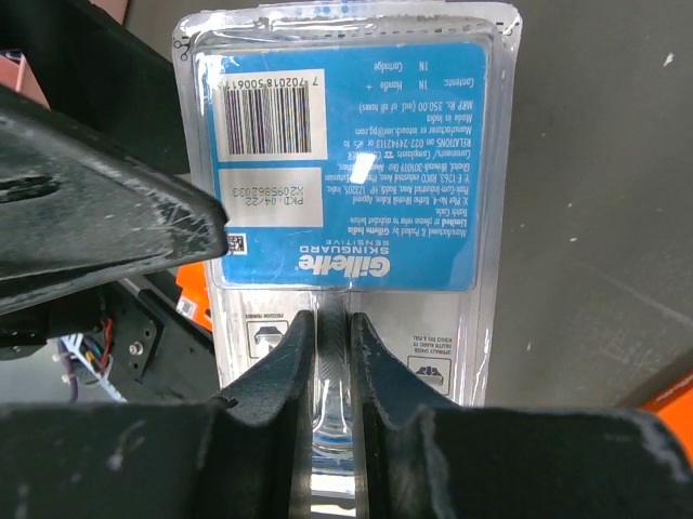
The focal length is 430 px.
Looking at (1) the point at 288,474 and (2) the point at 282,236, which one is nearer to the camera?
(1) the point at 288,474

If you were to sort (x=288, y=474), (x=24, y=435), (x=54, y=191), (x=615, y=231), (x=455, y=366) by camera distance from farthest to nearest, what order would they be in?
(x=615, y=231) > (x=455, y=366) > (x=54, y=191) > (x=288, y=474) > (x=24, y=435)

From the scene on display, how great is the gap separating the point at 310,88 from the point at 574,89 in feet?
0.666

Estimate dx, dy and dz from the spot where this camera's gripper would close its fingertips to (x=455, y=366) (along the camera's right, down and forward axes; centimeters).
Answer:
(4.2, 1.6, 0.1)

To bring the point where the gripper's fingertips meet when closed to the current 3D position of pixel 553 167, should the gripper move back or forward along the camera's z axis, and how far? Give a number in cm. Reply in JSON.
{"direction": "forward", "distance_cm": 10.7}

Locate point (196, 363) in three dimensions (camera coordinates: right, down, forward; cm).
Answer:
(-14.1, 9.5, 39.8)

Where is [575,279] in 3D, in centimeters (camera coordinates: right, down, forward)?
(13.8, 1.0, 25.5)

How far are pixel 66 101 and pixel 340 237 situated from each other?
11.4cm

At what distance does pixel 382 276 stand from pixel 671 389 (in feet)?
0.680

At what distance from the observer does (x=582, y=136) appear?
0.248 m

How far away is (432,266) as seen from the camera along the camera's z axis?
4.88 inches

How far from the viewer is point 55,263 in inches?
3.65

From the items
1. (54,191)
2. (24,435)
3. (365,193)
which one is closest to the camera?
(24,435)

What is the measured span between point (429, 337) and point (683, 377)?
18.3 cm

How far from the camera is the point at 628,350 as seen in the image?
0.244 metres

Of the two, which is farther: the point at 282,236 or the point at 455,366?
the point at 455,366

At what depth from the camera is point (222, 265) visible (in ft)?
0.449

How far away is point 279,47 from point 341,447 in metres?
0.133

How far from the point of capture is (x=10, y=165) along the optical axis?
3.21 inches

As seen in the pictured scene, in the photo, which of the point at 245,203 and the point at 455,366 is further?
the point at 455,366

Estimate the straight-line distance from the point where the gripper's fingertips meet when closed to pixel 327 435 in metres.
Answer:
0.042

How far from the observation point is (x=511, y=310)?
0.894 feet

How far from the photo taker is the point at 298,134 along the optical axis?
0.395 ft

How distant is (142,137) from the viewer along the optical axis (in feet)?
0.512

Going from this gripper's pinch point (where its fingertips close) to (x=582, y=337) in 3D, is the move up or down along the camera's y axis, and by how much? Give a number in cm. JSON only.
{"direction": "down", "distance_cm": 2.5}

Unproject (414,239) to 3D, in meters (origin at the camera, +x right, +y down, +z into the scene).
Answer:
(0.020, -0.007, 0.123)

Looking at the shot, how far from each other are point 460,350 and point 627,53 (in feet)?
0.685
